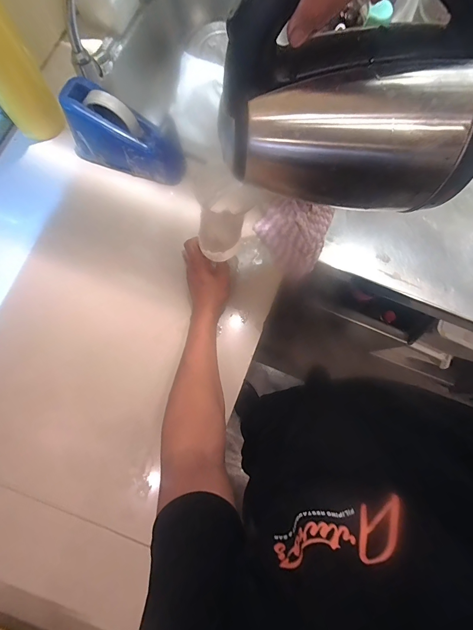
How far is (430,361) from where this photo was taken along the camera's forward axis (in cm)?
112.0

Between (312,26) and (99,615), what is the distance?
694 millimetres

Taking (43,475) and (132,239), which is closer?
(43,475)

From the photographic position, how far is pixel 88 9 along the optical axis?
2.001 ft

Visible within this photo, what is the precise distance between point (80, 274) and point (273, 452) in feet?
3.11

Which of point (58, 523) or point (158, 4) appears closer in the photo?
point (58, 523)

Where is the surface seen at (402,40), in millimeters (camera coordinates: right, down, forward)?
(123, -204, 230)

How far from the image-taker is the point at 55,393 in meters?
0.51

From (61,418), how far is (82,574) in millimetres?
226

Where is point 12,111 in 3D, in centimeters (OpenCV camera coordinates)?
(-37.9, -34.5, 52.4)

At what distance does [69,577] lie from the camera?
0.45 m

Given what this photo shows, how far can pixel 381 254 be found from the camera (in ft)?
1.90

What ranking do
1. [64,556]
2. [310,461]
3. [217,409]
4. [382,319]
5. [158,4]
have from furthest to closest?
[310,461], [382,319], [158,4], [64,556], [217,409]

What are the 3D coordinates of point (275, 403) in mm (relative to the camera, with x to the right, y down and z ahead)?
(157, 355, 1242)

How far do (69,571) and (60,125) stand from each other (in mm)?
733

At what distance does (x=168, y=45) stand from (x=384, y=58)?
79.3cm

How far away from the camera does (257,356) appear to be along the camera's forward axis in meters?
1.25

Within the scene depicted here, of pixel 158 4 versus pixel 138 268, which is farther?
pixel 158 4

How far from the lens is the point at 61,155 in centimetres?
58.6

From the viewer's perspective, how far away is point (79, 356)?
1.690ft

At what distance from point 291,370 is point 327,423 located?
0.25m

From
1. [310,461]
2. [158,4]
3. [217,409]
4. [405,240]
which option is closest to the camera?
[217,409]

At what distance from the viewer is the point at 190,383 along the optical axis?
16.16 inches
